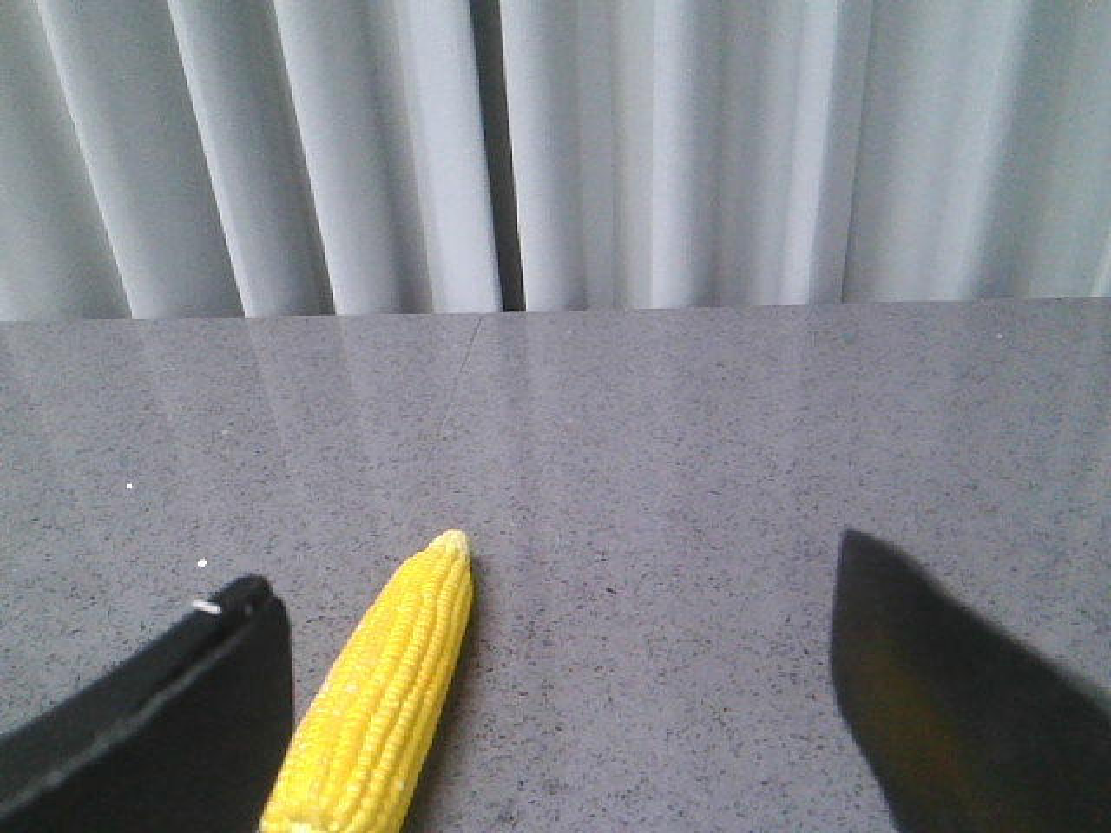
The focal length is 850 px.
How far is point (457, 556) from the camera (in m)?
0.432
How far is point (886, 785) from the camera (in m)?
0.104
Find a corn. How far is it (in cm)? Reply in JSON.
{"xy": [360, 745], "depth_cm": 31.9}
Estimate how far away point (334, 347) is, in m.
0.731
